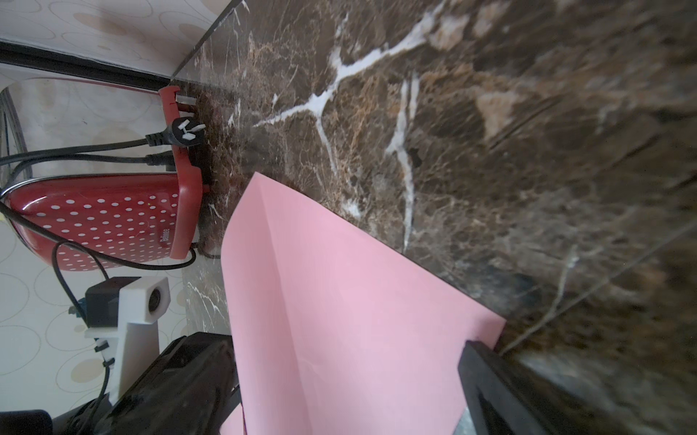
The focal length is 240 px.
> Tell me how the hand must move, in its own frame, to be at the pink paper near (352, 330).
right: 0.3 cm, down: 3.3 cm, forward: 3.9 cm
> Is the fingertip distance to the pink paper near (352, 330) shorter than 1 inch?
nope
